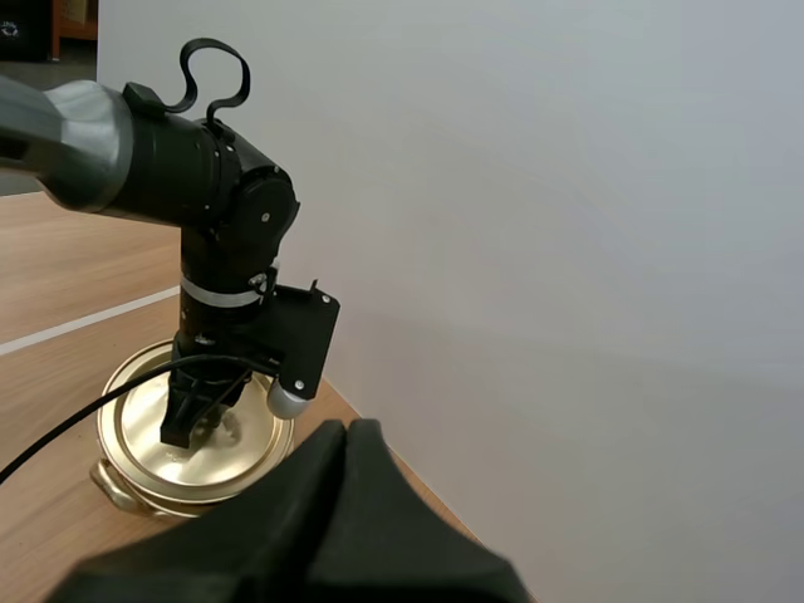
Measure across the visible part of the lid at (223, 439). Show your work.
Actual size ≈ 16.8 cm
Edge pixels: (99, 439), (292, 439)
Size in the image = 292 - 99 = 193 px
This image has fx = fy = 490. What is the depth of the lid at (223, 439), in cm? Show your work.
Distance from the camera = focal length × actual size / size in the image = 490 × 16.8 / 193 = 42.7 cm
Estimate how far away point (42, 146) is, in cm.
21.3
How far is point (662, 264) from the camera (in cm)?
37.0
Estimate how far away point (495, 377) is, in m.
0.497
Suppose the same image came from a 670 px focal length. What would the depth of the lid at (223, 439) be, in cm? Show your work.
Distance from the camera = focal length × actual size / size in the image = 670 × 16.8 / 193 = 58.3 cm
